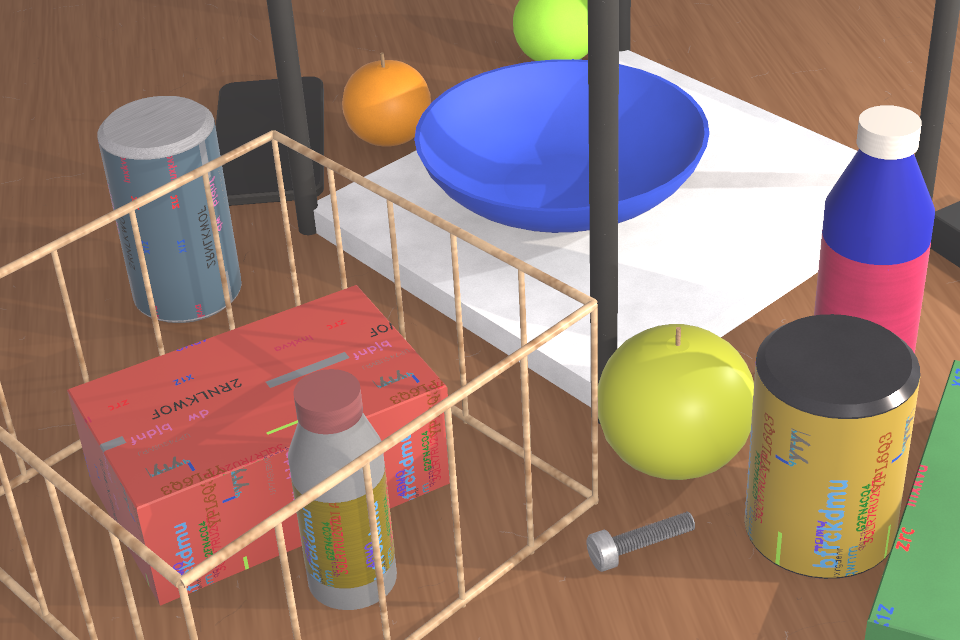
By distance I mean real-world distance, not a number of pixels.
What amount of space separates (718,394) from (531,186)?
0.908 ft

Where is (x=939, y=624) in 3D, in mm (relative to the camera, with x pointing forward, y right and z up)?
(707, 200, -133)

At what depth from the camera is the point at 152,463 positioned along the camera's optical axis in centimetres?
77.3

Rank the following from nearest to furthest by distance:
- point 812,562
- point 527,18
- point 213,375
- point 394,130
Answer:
1. point 812,562
2. point 213,375
3. point 394,130
4. point 527,18

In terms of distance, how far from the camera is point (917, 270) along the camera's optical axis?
2.704 ft

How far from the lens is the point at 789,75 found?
1173 mm

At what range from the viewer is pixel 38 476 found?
86.8 centimetres

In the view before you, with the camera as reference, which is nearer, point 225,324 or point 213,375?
point 213,375

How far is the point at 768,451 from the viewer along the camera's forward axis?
752 mm

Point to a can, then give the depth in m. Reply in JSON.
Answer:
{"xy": [829, 444], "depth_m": 0.726}

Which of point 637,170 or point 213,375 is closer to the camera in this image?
point 213,375

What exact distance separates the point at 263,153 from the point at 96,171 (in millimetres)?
116

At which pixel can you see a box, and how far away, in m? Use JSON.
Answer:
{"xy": [234, 425], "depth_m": 0.792}

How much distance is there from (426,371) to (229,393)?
99 millimetres

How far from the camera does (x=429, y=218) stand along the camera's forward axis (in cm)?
81.6

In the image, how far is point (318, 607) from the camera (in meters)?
0.783

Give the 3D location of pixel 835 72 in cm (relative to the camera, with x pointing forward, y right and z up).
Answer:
(117.3, 25.7, 17.9)

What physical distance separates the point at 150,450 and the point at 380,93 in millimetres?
381

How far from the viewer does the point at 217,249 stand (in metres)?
0.896
